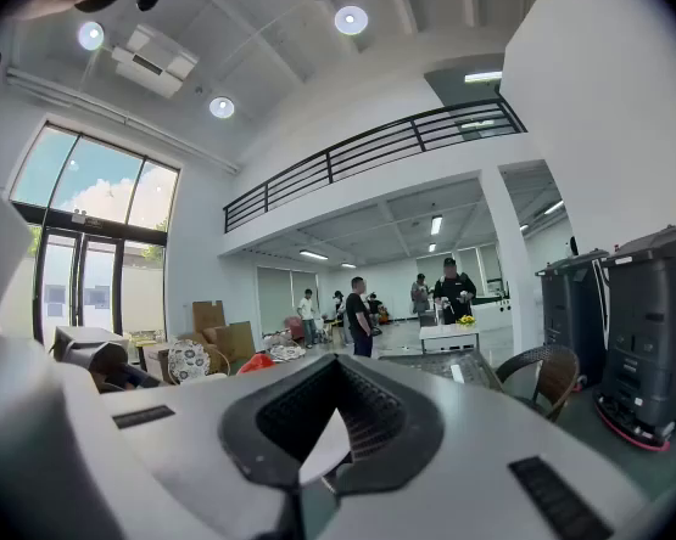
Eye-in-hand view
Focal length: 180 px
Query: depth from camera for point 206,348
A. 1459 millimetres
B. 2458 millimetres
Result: B
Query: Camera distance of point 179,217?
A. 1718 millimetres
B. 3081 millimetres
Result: B
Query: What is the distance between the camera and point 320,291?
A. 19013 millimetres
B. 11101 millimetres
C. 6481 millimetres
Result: C
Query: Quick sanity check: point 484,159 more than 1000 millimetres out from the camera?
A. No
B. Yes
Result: B
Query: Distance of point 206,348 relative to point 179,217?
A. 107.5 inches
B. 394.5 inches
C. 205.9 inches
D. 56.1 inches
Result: A
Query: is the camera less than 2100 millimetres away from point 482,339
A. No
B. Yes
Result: A
